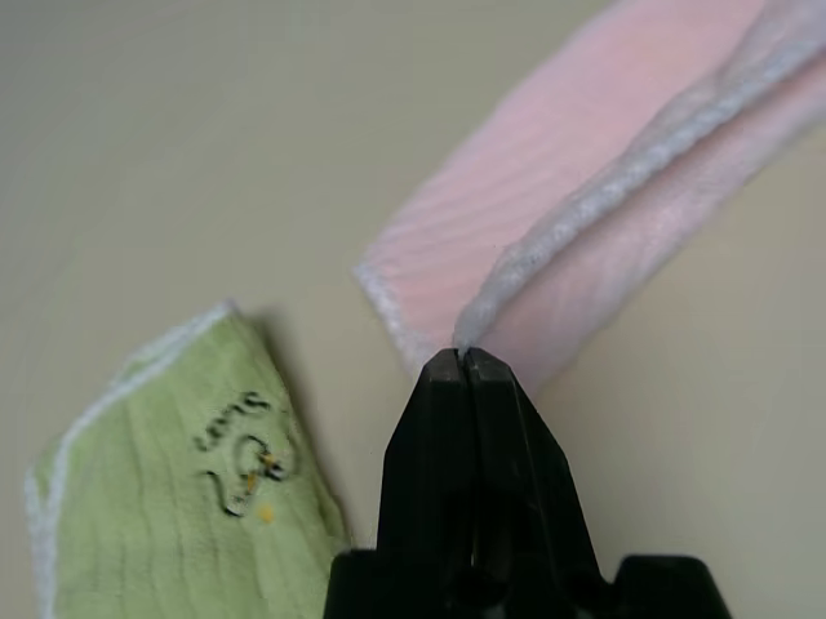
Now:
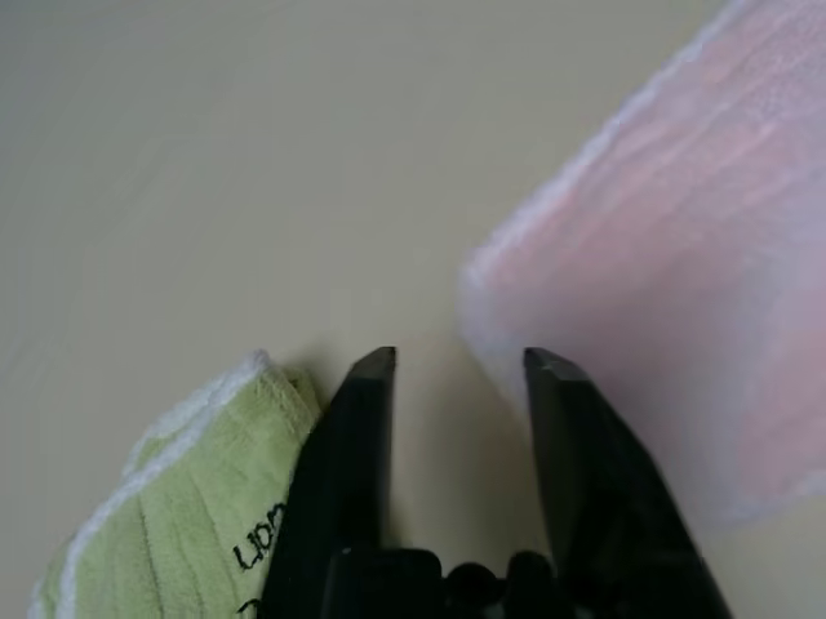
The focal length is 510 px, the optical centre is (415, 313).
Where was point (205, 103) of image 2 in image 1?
[194, 102]
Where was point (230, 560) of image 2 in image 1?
[193, 444]
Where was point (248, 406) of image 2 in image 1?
[218, 334]
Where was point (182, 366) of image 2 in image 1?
[157, 316]
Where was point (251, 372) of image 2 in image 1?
[222, 311]
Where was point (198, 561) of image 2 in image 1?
[168, 444]
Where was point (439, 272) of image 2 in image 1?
[368, 259]
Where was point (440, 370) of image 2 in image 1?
[361, 328]
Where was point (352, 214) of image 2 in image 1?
[309, 209]
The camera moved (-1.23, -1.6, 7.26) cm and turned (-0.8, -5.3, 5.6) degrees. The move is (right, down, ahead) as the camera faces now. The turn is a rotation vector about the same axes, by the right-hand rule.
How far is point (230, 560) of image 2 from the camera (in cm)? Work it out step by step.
In image 1: (193, 444)
Lens distortion: small
Corrected for the turn = (193, 444) rotated by (0.8, 5.3, -5.6) degrees = (260, 450)
Parallax in y = 450 − 560 = -110 px
Pixels from centre = 450 − 313 = 137 px
Depth = (focal length × move down − pixels from centre × move ahead) / parallax = (510 × (-1.6) − 137 × 7.26) / (-110) = (-816 − 994.62) / (-110) = -1810.62 / (-110) = 16.5 cm
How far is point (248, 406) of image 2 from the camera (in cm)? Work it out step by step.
In image 1: (218, 334)
Lens distortion: small
Corrected for the turn = (218, 334) rotated by (0.8, 5.3, -5.6) degrees = (273, 343)
Parallax in y = 343 − 406 = -63 px
Pixels from centre = 343 − 313 = 30 px
Depth = (focal length × move down − pixels from centre × move ahead) / parallax = (510 × (-1.6) − 30 × 7.26) / (-63) = (-816 − 217.8) / (-63) = -1033.8 / (-63) = 16.4 cm
